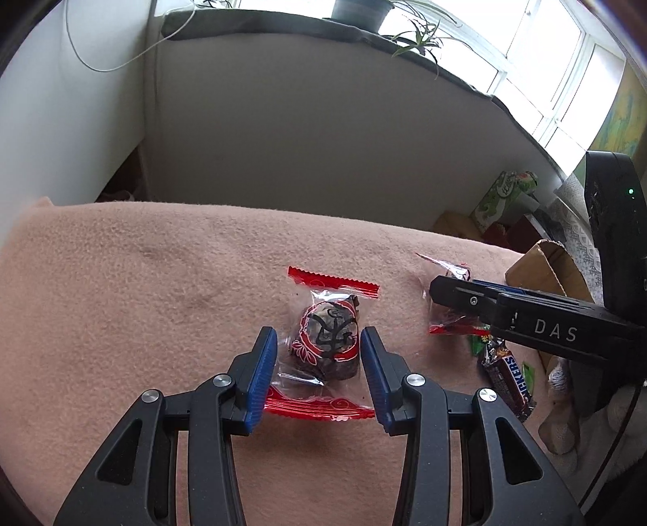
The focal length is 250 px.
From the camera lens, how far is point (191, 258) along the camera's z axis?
0.485ft

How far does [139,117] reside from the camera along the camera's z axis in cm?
37.9

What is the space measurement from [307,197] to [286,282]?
58.4 cm

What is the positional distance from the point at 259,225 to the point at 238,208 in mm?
26

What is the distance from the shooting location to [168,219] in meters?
0.159

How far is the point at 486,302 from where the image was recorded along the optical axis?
0.114 meters

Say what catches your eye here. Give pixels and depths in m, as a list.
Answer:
- red-edged plum sweet (327, 344): 0.110 m

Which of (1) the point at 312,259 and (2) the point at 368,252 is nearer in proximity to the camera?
(1) the point at 312,259

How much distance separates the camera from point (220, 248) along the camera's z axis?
15.9 cm

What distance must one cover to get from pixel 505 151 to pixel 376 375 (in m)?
0.915

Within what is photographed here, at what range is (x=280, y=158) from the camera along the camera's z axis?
0.584 m

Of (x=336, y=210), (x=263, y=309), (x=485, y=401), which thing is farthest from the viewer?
(x=336, y=210)

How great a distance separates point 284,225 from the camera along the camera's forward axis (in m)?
0.186

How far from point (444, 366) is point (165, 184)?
0.733 m

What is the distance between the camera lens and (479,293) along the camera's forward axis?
12.1cm

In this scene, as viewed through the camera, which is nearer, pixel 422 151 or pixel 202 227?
pixel 202 227

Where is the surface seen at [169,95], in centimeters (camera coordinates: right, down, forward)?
(-33.6, -39.1, 38.2)

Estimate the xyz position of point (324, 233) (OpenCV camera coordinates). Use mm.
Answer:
(4, -28, 194)
